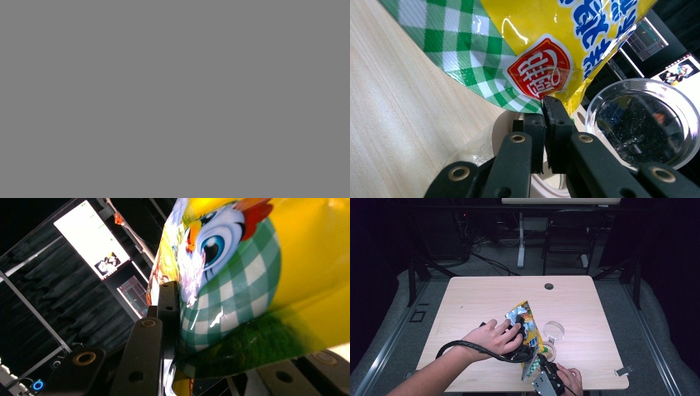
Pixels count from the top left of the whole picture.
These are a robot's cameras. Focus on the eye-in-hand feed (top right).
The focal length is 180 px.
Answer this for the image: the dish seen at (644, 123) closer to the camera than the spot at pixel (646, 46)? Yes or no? yes
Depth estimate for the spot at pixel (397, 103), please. I'd estimate 16.7 cm.
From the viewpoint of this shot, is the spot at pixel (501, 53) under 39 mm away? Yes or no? no
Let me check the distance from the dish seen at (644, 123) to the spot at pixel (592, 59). 8.9 cm or so.
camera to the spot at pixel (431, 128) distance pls Roughly 17.7 cm from the viewpoint.
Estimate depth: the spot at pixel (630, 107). The depth is 16.4 cm.
